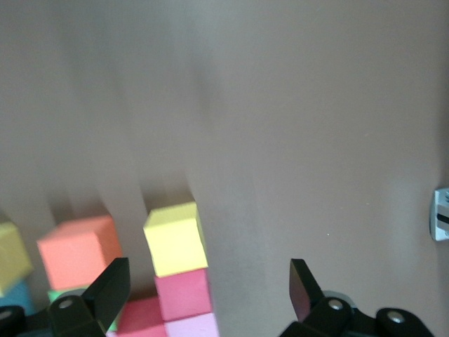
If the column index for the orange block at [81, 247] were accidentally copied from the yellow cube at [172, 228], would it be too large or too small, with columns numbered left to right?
Too large.
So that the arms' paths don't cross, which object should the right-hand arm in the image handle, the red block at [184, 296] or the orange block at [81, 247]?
The red block.
